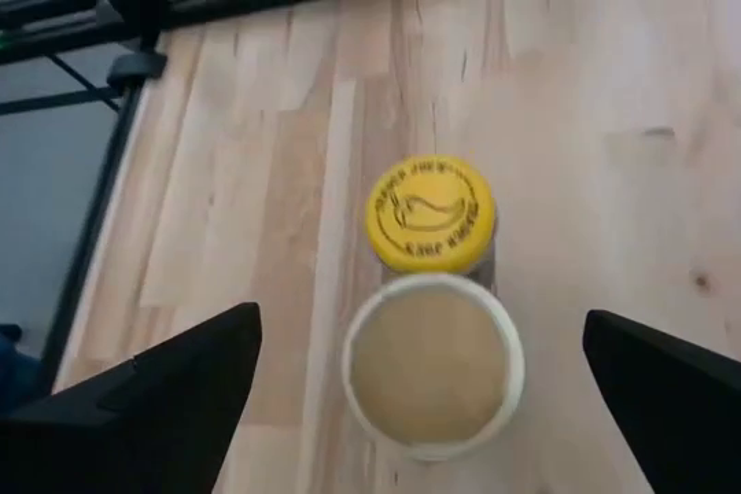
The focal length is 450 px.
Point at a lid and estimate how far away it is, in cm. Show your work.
Location: (431, 213)
Edges: (367, 214), (494, 214)
Size in the image = 494 − 367 = 127 px
Actual size ≈ 4.7 cm
Depth = focal length × actual size ÷ size in the image = 450 × 4.7 ÷ 127 = 16.7 cm
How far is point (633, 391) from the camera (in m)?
0.09
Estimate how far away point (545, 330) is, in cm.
24.1
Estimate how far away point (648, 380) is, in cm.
8.5
